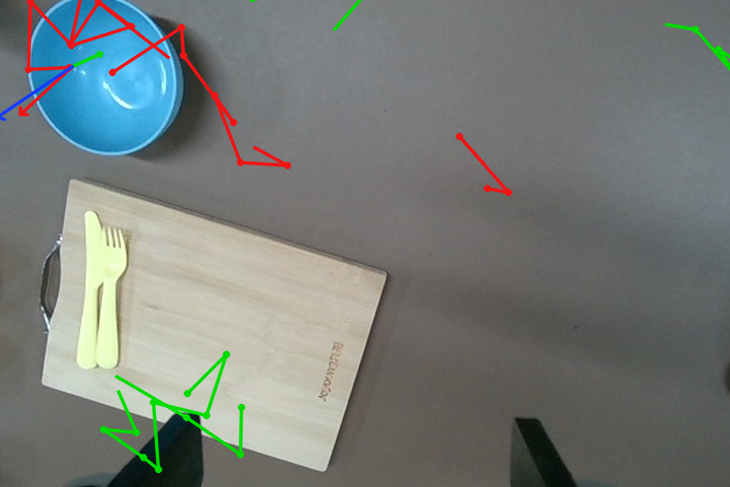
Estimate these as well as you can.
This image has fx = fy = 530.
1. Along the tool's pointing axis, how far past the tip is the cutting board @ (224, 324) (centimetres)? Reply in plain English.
Estimated 37.9 centimeters.
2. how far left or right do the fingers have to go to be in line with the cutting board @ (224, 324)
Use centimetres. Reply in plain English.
Estimate: 16.3 centimeters left.
